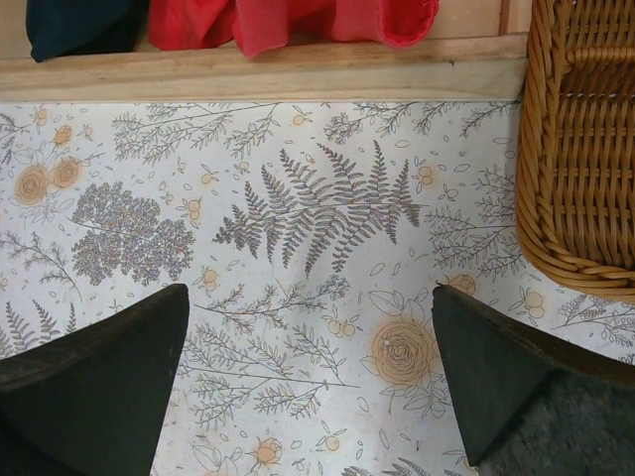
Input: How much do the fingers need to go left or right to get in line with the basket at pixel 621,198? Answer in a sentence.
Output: The left-right offset of the basket at pixel 621,198 with respect to the end effector is 18.6 centimeters right.
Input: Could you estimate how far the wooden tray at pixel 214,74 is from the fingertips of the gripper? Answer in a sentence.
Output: The wooden tray at pixel 214,74 sits 22.4 centimeters from the gripper's fingertips.
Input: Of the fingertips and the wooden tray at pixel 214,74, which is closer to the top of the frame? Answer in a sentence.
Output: The wooden tray at pixel 214,74 is closer to the top edge than the fingertips.
